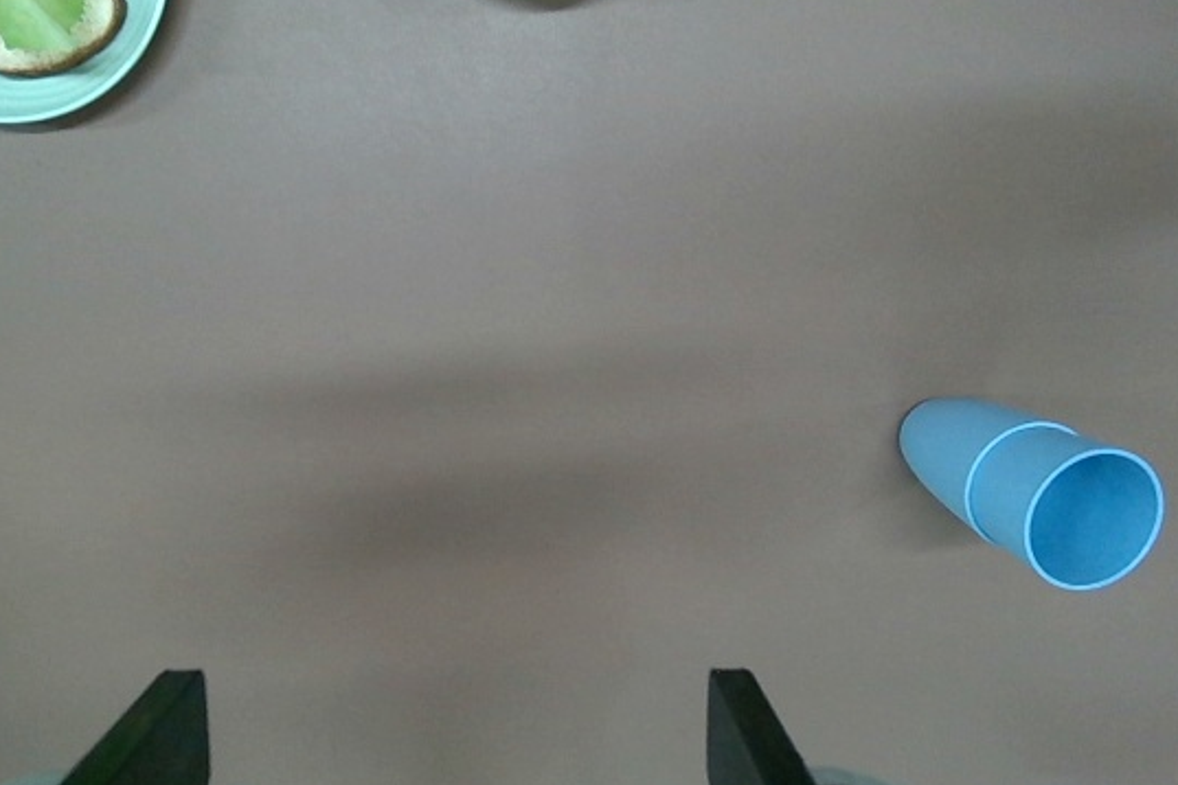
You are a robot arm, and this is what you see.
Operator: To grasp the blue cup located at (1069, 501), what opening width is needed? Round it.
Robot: 8 cm
